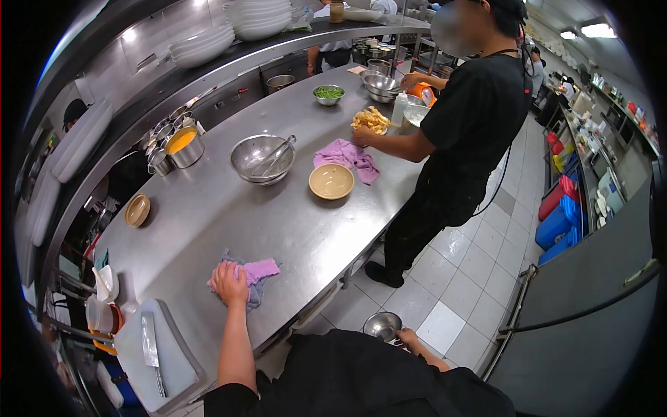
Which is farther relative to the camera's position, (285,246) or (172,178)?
(172,178)

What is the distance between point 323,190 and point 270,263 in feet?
0.931

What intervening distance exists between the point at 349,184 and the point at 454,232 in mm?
1451

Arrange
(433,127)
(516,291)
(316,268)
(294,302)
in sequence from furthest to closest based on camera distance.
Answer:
(516,291), (316,268), (294,302), (433,127)

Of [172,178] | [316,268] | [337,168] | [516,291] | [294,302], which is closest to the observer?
[294,302]

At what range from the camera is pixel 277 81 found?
1871mm

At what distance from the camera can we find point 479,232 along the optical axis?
171.0 cm

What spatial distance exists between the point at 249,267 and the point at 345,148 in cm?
56.7

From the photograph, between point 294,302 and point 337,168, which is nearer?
point 294,302

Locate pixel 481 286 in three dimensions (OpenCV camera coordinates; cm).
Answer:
(119.4, 64.5, 145.5)

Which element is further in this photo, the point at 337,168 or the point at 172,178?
the point at 172,178

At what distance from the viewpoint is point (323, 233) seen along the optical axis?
663 millimetres

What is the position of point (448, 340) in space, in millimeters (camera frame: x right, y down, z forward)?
(794, 962, 1222)

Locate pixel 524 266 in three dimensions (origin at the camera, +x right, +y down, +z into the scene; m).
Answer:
(1.857, 0.564, 1.520)

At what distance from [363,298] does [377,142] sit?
1.107 meters

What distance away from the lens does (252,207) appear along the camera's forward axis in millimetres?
708

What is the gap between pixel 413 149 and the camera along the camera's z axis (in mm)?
540

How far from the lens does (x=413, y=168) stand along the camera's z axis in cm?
80.0

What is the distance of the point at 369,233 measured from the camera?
2.186ft

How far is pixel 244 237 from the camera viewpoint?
646 millimetres

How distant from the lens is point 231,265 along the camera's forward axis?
556 millimetres

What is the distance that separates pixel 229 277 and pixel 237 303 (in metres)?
0.078

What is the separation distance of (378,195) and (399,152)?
0.204 meters
